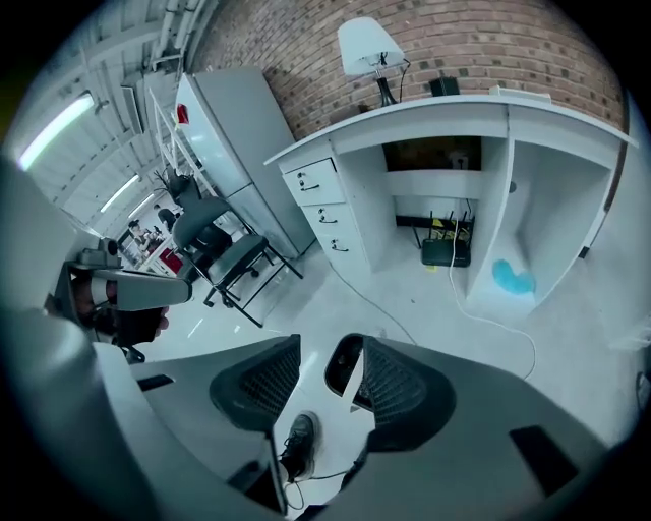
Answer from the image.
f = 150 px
How far back from the lens is the point at (385, 167)? Tell me briefly. Around 76.3 cm.
Is the point at (298, 283) in excess of 200 cm from the lens? True or false? false
More than 28 cm between the camera and the point at (368, 175)? True or false? true
Out of the point at (277, 222) and the point at (287, 256), which is closer in? Tell me briefly. Should be the point at (277, 222).
nearer the camera? the point at (215, 238) or the point at (454, 343)
Tell me briefly. It's the point at (454, 343).
how far between the point at (277, 222) and the point at (368, 175)
Tell me briefly. Just about 67.2 cm.
